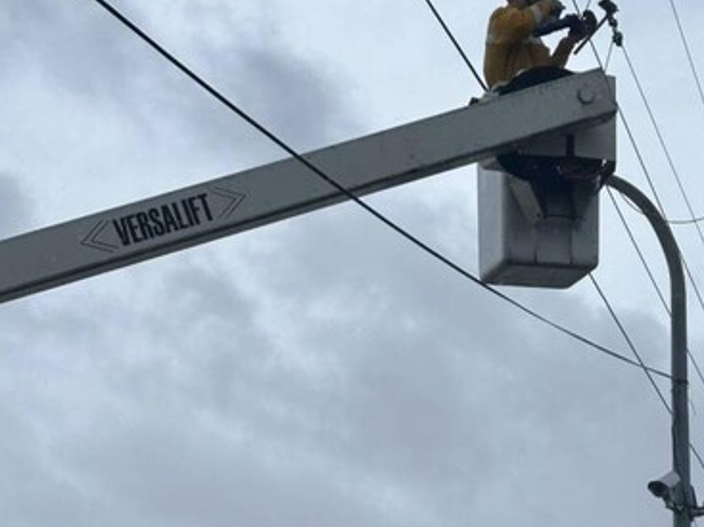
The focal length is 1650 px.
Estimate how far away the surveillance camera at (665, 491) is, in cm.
1477.3
